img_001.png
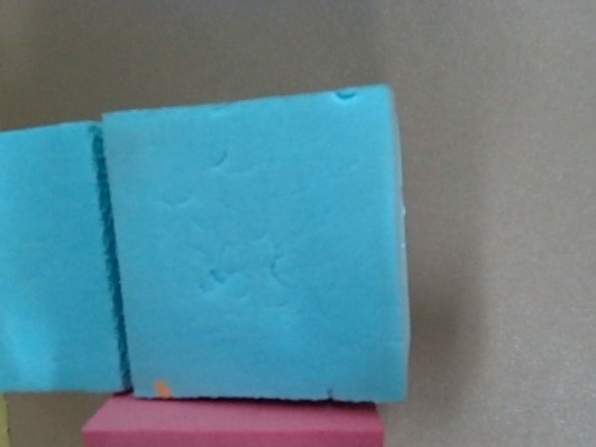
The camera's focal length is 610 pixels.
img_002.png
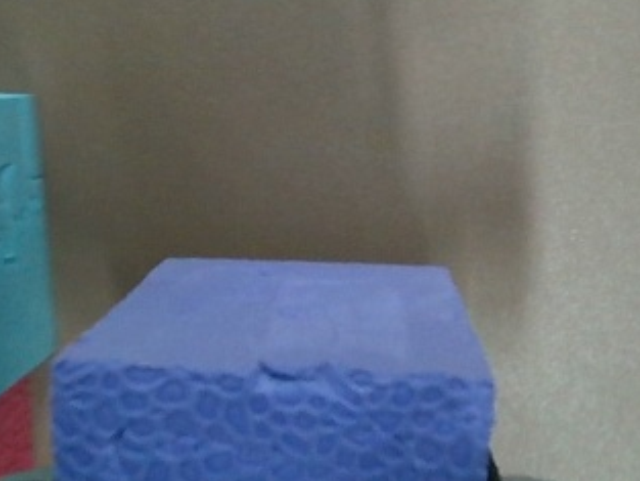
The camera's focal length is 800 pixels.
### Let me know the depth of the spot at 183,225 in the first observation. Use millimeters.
119 millimetres.

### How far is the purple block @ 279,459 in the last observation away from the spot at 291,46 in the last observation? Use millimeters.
96 millimetres.

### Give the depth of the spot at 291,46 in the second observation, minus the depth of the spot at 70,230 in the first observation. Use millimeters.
46 millimetres.

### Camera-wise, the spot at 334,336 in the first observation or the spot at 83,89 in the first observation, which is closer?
The spot at 334,336 in the first observation.

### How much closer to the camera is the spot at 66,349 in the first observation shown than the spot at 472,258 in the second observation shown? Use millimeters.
49 millimetres.

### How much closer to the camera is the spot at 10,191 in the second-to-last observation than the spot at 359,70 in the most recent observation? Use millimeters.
43 millimetres.

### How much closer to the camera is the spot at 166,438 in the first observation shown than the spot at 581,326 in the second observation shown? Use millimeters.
65 millimetres.

